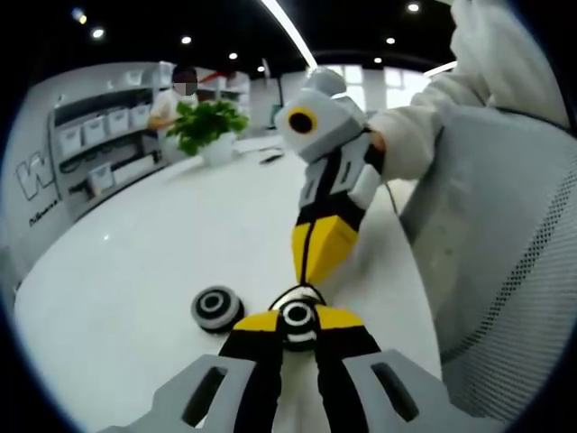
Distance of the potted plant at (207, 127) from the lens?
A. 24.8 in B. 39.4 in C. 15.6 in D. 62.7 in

A

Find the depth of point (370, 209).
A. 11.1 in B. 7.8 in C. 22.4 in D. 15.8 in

A

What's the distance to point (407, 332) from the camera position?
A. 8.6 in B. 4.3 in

B

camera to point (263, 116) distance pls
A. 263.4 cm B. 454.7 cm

B

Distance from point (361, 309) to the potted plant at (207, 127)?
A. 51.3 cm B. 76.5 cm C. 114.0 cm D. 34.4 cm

B

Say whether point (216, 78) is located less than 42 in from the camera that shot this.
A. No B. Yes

A

